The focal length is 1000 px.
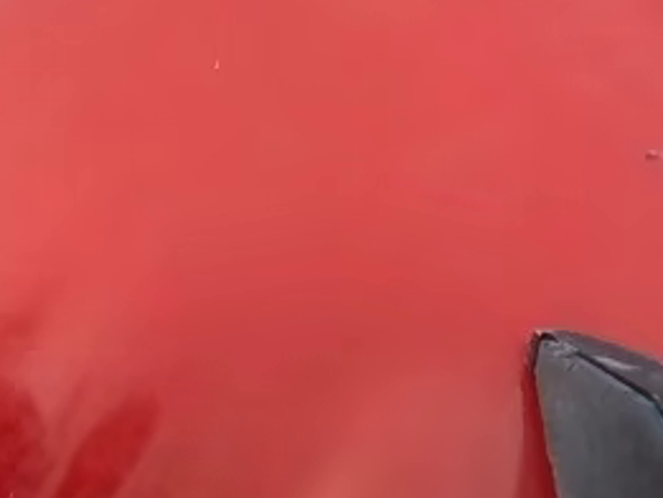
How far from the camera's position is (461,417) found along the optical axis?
131 mm

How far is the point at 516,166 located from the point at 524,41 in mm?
20

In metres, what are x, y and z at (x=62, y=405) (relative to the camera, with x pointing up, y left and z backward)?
(-0.021, 0.035, -0.128)

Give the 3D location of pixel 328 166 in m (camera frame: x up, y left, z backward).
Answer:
(0.011, 0.001, -0.142)

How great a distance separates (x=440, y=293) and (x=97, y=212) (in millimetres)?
48

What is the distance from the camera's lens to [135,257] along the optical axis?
0.135 m

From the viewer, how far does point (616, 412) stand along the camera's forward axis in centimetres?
10.7

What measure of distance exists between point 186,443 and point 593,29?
82 millimetres

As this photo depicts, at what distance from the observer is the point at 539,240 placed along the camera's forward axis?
0.140 meters

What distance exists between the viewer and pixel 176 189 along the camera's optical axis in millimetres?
139

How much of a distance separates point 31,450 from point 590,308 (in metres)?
0.075

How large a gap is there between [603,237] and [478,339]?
2.2 cm

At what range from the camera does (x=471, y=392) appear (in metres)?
0.133

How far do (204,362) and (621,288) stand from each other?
5.5 cm

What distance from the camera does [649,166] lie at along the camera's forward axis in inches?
5.67

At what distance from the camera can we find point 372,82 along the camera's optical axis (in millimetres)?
147

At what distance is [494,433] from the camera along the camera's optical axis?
0.131 meters

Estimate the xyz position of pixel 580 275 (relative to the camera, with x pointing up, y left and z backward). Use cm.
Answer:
(-0.4, -3.2, -13.8)
